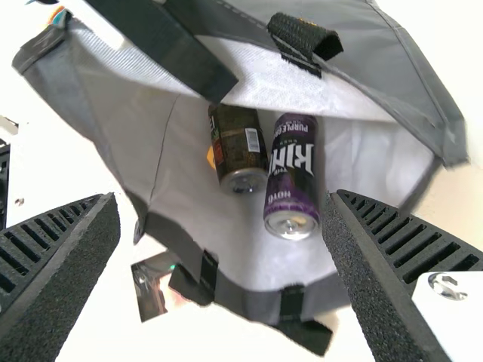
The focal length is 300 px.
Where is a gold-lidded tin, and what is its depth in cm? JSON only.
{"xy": [240, 157], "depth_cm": 33.6}
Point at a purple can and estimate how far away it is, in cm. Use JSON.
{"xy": [290, 211], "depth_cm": 28.3}
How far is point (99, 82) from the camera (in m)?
0.19
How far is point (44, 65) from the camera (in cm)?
17.3
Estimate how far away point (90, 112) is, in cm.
18.9
